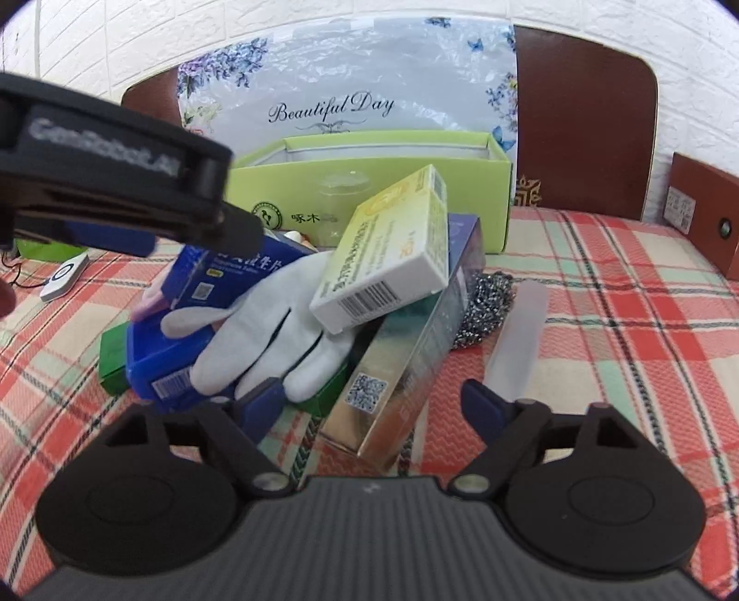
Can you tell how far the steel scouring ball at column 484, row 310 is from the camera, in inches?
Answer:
Estimated at 8.1 inches.
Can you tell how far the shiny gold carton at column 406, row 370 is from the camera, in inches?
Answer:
Estimated at 5.6 inches.
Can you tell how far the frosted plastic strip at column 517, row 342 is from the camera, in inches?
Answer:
Estimated at 8.2 inches.
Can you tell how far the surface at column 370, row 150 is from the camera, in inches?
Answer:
Estimated at 16.3 inches.
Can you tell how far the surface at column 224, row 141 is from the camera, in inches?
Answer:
Estimated at 17.5 inches.
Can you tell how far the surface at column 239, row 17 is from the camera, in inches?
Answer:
Estimated at 13.7 inches.
